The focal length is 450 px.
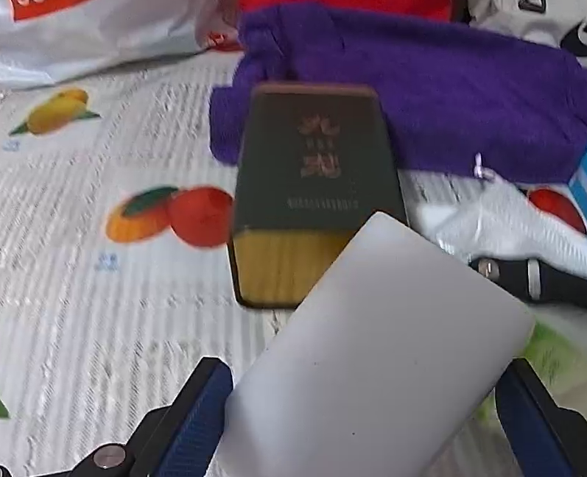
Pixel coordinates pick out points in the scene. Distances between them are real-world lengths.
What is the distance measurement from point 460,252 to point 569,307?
59mm

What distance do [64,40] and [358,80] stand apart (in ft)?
0.879

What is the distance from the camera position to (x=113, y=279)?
242 mm

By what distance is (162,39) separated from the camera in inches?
14.73

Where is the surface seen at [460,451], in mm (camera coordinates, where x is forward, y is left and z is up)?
(180, -73, -98)

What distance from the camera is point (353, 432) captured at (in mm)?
95

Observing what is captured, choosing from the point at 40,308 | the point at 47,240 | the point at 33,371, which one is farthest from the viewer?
the point at 47,240

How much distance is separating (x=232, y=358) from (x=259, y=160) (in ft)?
0.314

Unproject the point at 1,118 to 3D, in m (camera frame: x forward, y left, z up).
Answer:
(0.347, 0.276, 0.110)

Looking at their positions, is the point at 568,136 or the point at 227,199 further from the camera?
the point at 568,136

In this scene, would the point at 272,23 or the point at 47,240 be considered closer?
the point at 47,240

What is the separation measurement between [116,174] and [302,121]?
0.144m

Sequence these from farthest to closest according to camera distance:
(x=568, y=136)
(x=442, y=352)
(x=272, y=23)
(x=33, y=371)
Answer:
(x=272, y=23), (x=568, y=136), (x=33, y=371), (x=442, y=352)

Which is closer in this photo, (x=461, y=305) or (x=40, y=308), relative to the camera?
(x=461, y=305)

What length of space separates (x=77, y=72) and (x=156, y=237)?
8.99 inches

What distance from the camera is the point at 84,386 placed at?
7.86 inches

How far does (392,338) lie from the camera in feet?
0.325

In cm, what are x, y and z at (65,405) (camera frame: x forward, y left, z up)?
(19.2, 11.5, -8.0)

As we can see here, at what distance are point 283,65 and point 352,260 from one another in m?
0.281

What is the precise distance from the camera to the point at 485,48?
424mm

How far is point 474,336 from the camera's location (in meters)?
0.095

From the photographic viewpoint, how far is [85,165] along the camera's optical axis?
0.305 metres

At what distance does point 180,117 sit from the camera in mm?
344
